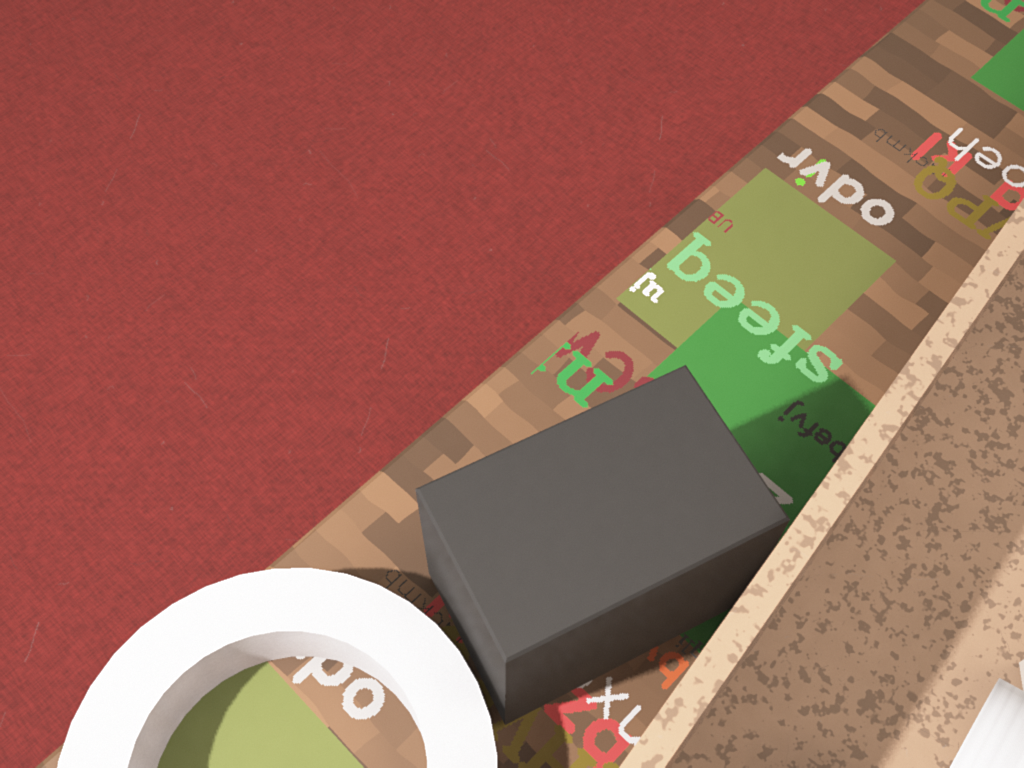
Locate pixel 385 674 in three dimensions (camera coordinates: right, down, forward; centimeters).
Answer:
(-3.4, 7.8, 31.7)

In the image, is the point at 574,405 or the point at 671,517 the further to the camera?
the point at 574,405

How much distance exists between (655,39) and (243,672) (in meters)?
1.119

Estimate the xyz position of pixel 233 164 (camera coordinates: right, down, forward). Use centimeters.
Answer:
(-29.1, -22.9, 123.3)

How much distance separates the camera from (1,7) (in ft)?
4.401

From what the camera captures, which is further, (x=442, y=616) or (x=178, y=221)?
(x=178, y=221)

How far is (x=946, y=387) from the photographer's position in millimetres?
377

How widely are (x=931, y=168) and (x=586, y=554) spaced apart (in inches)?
8.87

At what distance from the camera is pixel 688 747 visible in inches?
12.66

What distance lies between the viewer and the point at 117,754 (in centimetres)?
29.9

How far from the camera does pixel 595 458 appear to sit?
0.298m

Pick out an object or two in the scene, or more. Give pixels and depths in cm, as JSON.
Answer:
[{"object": "box", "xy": [596, 540], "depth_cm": 28.7}]

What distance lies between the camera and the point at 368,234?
1190 mm

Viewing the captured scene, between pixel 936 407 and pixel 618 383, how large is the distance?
10.0cm

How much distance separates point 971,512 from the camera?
356 millimetres

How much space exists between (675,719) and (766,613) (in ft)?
0.106

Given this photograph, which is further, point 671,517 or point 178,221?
point 178,221

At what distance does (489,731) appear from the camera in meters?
0.303
